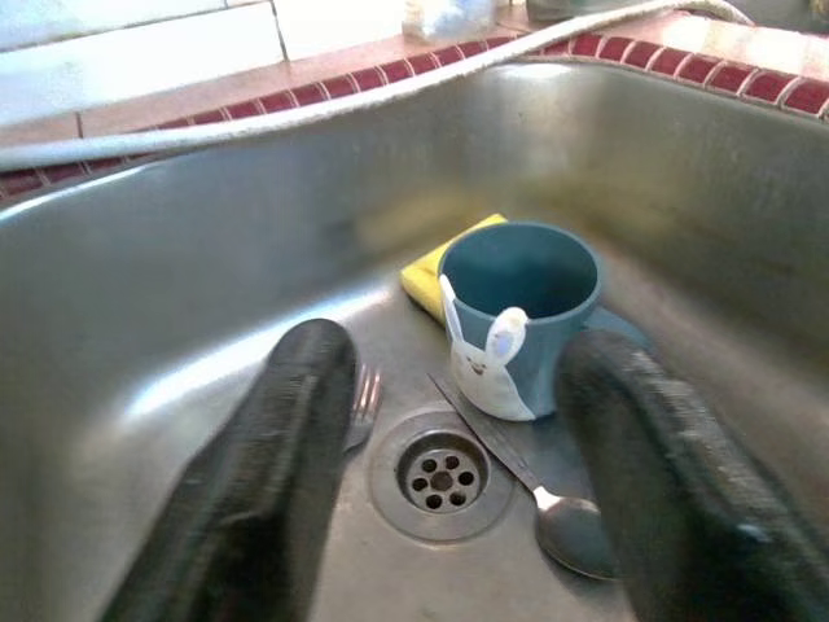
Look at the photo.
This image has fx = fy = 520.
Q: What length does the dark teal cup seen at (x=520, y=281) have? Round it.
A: Somewhere around 0.11 meters.
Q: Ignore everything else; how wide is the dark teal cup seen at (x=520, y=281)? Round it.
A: I'd estimate 0.07 meters.
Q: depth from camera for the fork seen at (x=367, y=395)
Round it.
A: Approximately 0.33 meters.
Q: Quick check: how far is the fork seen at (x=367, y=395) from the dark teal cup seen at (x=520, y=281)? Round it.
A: ~0.12 meters
